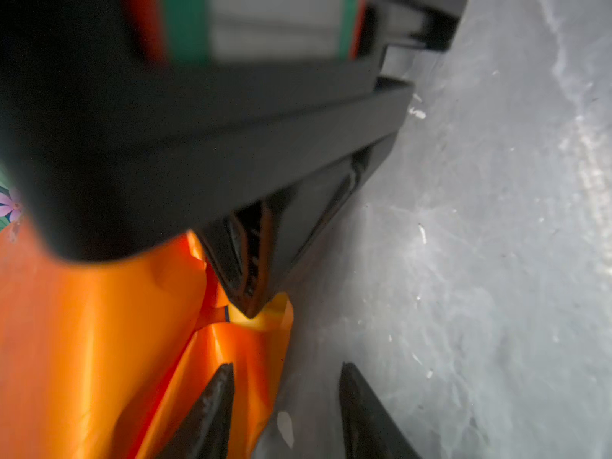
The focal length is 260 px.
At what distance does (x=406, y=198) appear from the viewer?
0.117 meters

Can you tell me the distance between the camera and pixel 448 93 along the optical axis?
0.120 metres

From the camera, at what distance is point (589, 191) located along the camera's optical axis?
0.091m

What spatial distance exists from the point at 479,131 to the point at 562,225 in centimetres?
4.3

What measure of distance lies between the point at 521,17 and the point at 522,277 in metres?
0.099

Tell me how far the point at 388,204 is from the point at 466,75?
6.1 cm

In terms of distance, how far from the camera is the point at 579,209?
0.298 ft

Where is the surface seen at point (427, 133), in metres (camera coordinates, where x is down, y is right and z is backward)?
(-0.040, 0.054, -0.120)

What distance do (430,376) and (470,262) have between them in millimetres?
42

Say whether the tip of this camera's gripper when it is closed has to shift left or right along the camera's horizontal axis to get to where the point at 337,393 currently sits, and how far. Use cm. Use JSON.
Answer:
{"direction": "right", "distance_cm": 2.1}

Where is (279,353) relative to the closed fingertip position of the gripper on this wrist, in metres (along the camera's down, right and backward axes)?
(0.002, -0.005, -0.026)

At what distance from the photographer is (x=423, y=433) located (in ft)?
0.311

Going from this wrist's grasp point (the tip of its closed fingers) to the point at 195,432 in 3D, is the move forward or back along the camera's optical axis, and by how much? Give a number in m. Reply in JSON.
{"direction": "back", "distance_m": 0.030}

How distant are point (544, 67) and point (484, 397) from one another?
0.115 m

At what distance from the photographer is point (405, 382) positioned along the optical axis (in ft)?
0.330

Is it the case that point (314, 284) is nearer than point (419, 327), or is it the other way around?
point (419, 327)

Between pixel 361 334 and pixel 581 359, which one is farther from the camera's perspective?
pixel 361 334

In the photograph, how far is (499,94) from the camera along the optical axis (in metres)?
0.110

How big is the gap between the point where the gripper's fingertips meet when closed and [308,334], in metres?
0.032

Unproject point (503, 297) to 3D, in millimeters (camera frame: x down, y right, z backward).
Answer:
(22, 68, -94)

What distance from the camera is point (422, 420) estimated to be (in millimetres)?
96

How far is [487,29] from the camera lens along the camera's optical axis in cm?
11.8

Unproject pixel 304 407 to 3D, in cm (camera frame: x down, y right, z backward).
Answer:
(7.6, -0.1, -11.6)

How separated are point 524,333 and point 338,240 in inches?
2.87

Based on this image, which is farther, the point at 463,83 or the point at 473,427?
the point at 463,83
